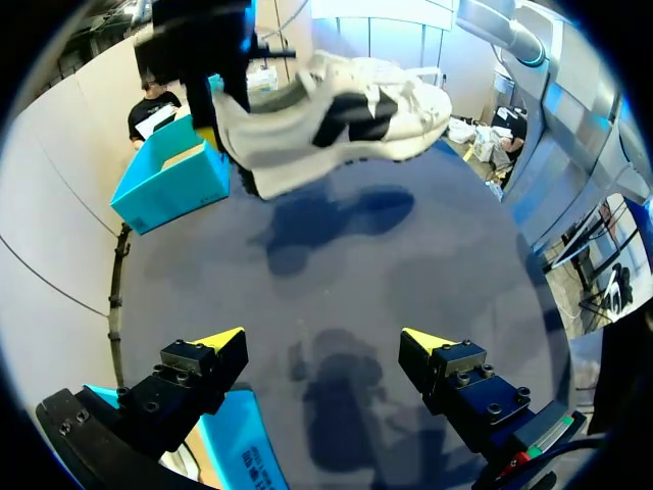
From the camera's viewpoint, the closer of point <343, 121> and point <406, 395> is point <343, 121>.
The straight-line distance between point <296, 89> and point <274, 163> is 0.08 m.
The camera is separated from point <171, 267> by 0.38 m.
Going straight from point <266, 271> to point <171, 267> covers 0.23 m.
Judging by eye, point <266, 271> is 0.36 m from the camera.
The actual distance between point <343, 121> and point <406, 395> is close to 0.35 m.
Point <296, 89> appears at a camera distance of 0.16 m.
